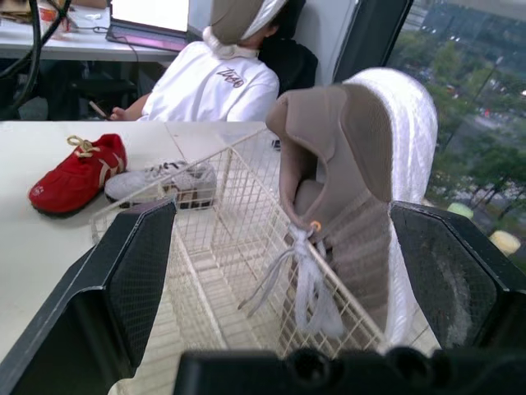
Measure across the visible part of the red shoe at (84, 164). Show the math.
Real size ≈ 16.1 cm
Edges: (36, 209), (116, 135)
Apparent size = √((116 − 36)² + (209 − 135)²) = 109 px
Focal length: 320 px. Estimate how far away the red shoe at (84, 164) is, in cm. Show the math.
Distance = focal length × real size ÷ apparent size = 320 × 16.1 ÷ 109 = 47.3 cm
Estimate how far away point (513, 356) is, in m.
0.047
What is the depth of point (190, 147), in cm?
67.0
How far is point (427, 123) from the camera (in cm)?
23.1
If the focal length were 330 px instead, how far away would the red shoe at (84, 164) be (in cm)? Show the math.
Distance = focal length × real size ÷ apparent size = 330 × 16.1 ÷ 109 = 48.7 cm
